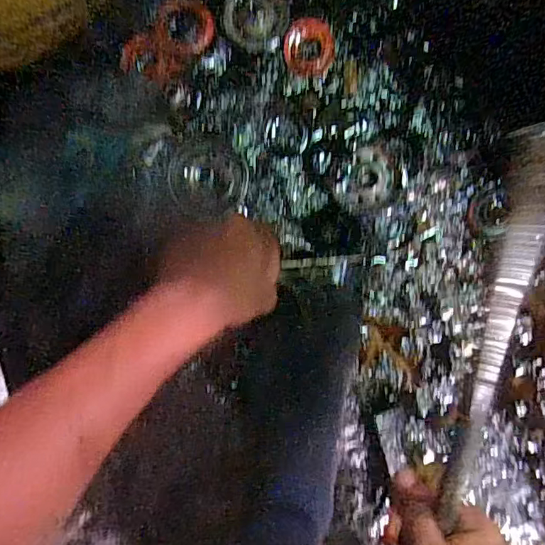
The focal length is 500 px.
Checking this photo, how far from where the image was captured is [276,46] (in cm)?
46.3

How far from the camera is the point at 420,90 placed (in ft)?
1.56

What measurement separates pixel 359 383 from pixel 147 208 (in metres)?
0.27

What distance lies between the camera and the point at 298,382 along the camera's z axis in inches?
16.29

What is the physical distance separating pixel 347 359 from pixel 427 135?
8.85 inches

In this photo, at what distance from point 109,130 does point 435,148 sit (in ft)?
0.99

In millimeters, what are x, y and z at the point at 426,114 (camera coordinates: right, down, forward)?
(146, -150, 477)

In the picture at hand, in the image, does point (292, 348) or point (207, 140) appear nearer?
point (292, 348)

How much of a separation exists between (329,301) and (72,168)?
0.825ft

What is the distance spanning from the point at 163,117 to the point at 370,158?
0.20 metres

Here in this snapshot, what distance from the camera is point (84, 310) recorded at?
427 millimetres

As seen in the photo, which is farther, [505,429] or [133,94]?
[505,429]

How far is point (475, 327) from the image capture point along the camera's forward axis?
0.50 metres

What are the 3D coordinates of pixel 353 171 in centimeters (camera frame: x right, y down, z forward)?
(7.7, -9.6, 47.6)

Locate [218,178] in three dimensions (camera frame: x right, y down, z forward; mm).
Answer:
(-51, -88, 473)

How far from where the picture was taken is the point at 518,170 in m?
0.45

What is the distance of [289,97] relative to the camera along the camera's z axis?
1.543ft

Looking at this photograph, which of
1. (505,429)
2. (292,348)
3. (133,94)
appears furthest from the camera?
(505,429)

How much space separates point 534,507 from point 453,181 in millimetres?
352

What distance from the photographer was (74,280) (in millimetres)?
427

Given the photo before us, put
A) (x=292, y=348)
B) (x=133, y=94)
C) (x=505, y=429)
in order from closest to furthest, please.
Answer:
(x=292, y=348)
(x=133, y=94)
(x=505, y=429)

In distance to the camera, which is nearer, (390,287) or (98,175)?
(98,175)

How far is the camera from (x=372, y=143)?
47.3 centimetres
